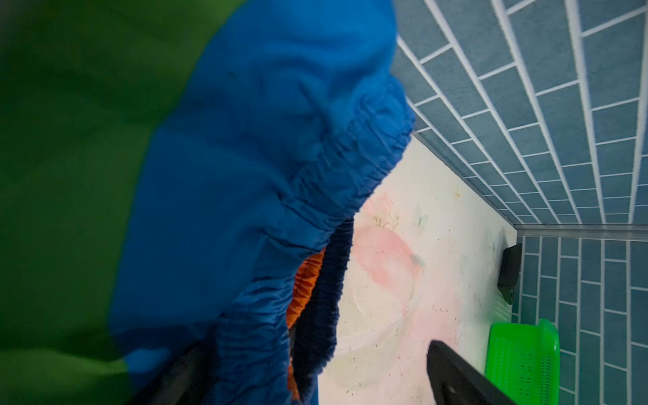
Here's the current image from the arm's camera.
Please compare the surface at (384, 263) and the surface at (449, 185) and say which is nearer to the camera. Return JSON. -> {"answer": "surface at (384, 263)"}
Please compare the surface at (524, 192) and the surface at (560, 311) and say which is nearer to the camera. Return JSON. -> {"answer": "surface at (524, 192)"}
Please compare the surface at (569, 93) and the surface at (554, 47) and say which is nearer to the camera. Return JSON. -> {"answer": "surface at (554, 47)"}
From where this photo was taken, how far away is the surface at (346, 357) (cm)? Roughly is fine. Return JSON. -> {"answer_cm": 28}
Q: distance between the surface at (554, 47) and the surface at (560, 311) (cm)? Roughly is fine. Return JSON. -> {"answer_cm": 77}
